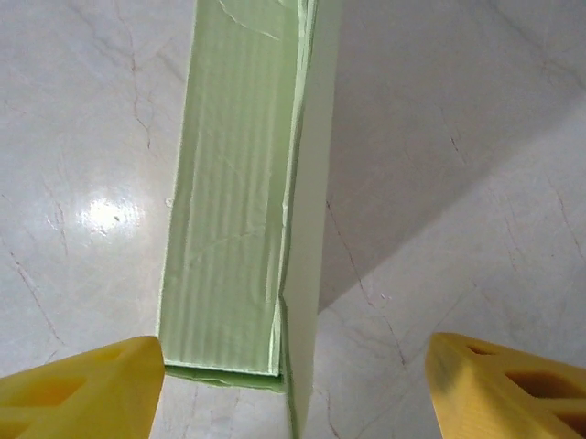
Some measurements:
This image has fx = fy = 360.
**Is the surface at (75, 101) nearer to the camera than the box at (233, 229), or the other way round?**
box at (233, 229)

**Compute the depth of the surface at (370, 200) in camera coordinates. [cm]**
20.5

**Estimate the distance between the camera and the surface at (571, 194). [cm]**
19.8

**The surface at (238, 76) is how far from the camera (cm)?**
11.2

**Is it more than 8 centimetres from the camera to the surface at (198, 157)? True or false?**
True.

